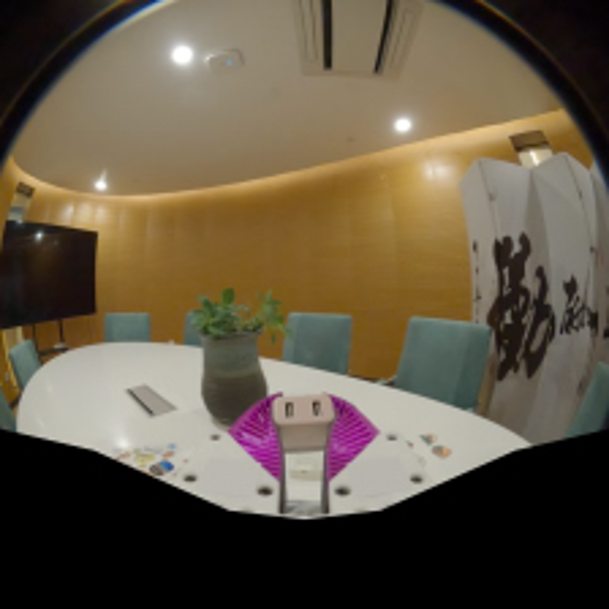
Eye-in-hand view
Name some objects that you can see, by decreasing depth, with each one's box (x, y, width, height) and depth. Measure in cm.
1. teal chair: [185, 310, 16, 35]; 177.3 cm
2. teal chair: [283, 313, 70, 62]; 154.4 cm
3. teal chair: [103, 313, 47, 30]; 154.0 cm
4. teal chair: [394, 315, 98, 96]; 100.4 cm
5. gray rectangular panel: [128, 386, 49, 30]; 67.5 cm
6. potted green plant: [193, 288, 92, 136]; 57.9 cm
7. small colorful sticker: [133, 451, 22, 14]; 37.0 cm

